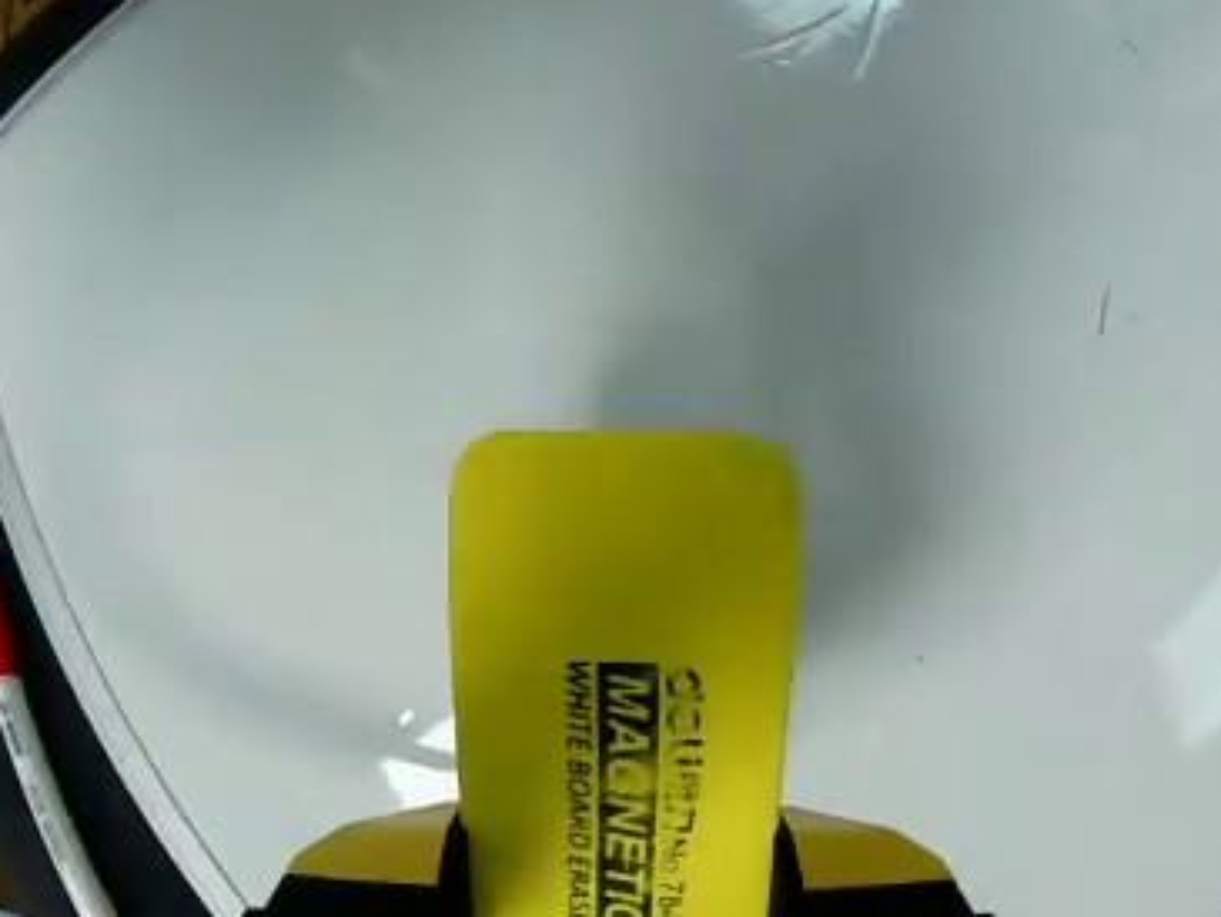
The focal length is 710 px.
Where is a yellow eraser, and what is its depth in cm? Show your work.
Position in the image: (627, 563)
Endpoints: (459, 749), (781, 749)
Apparent span = 781 - 459 = 322 px
Actual span ≈ 4.7 cm
Depth = focal length * actual span / apparent span = 710 * 4.7 / 322 = 10.4 cm
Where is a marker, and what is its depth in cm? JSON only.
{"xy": [61, 838], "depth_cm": 17.8}
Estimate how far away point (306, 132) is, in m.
0.179
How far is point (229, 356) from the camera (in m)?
0.180
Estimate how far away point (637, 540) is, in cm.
9.8
